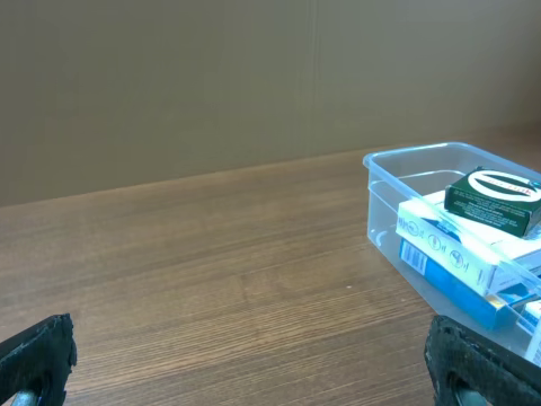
[INFO] gripper advance needed to reach the box seen at (495, 197): 20.0 cm.
[INFO] the box seen at (495, 197) left-right relation to gripper: Right.
